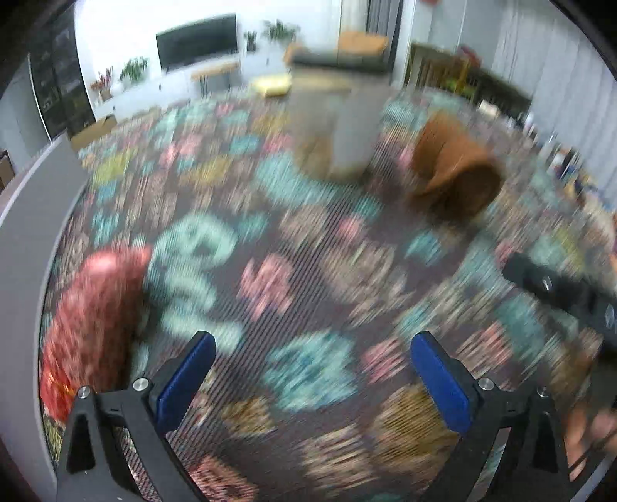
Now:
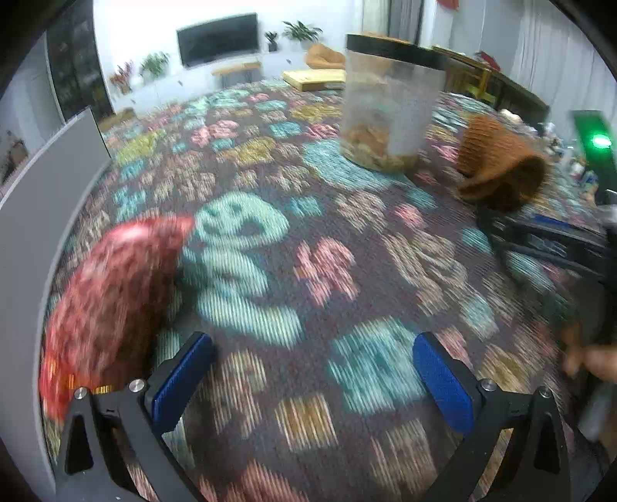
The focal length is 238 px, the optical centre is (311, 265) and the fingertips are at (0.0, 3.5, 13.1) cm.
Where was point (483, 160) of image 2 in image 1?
[436, 164]
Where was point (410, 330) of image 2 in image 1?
[341, 338]
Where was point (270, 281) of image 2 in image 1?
[219, 296]
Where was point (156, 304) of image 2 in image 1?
[127, 322]
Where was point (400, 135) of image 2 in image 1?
[346, 146]
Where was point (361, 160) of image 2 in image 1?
[313, 170]
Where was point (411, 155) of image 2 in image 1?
[358, 164]
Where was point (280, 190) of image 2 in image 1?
[232, 208]
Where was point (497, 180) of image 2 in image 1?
[444, 185]
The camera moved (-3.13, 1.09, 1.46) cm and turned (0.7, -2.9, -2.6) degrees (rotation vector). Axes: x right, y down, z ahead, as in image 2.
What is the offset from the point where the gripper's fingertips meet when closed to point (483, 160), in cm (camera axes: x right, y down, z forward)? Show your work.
In image 1: (436, 164)
Lens distortion: too large to triangulate
Depth ≈ 16.1 cm
Right of the camera ≈ 15.8 cm
Down from the camera ≈ -9.6 cm
From the fingertips = (right, down, depth) − fingertips = (15.8, -9.6, 16.1) − (0.0, 3.5, 13.1) = (15.8, -13.1, 3.0) cm
Is that point where the fingertips would close? no
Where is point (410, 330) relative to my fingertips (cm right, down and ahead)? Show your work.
In image 1: (341, 338)
Lens distortion: too large to triangulate
Depth ≈ 12.1 cm
Right of the camera ≈ 5.5 cm
Down from the camera ≈ 3.6 cm
From the fingertips = (right, down, depth) − fingertips = (5.5, 3.6, 12.1) − (0.0, 3.5, 13.1) = (5.5, 0.1, -1.0) cm
Is that point where the fingertips would close? no
